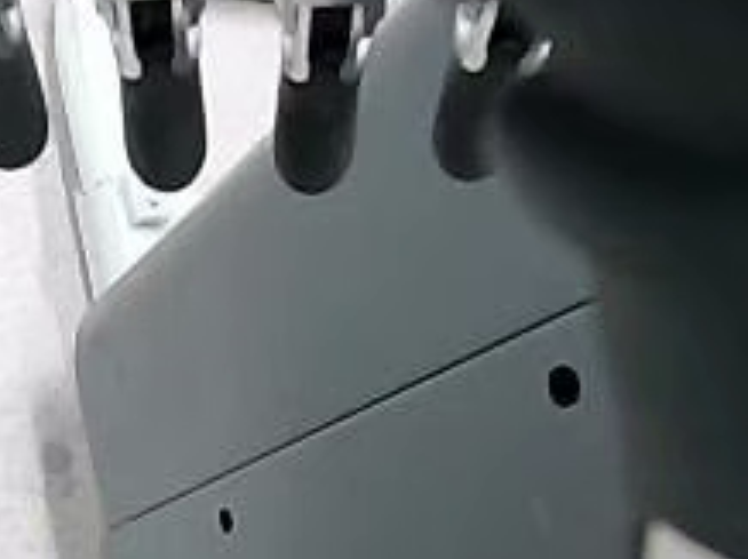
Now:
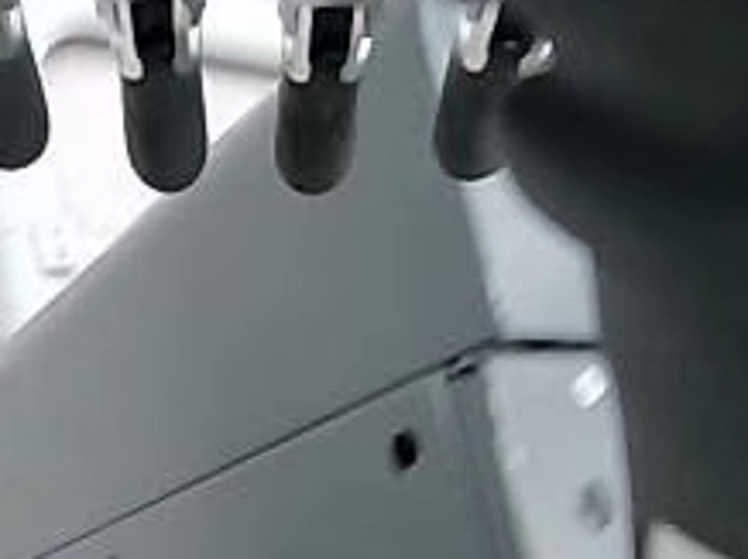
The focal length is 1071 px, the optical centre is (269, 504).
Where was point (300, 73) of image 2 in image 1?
on the gripper
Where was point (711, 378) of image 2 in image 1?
on the gripper
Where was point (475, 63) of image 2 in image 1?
on the gripper
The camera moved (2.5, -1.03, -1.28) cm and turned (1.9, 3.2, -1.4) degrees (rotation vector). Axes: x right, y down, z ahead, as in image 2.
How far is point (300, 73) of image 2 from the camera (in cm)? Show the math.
In image 1: it moves with the camera, so can't triangulate
Depth by eye ≈ 16.6 cm
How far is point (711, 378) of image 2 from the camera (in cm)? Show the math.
In image 1: it moves with the camera, so can't triangulate
Depth by eye ≈ 6.3 cm
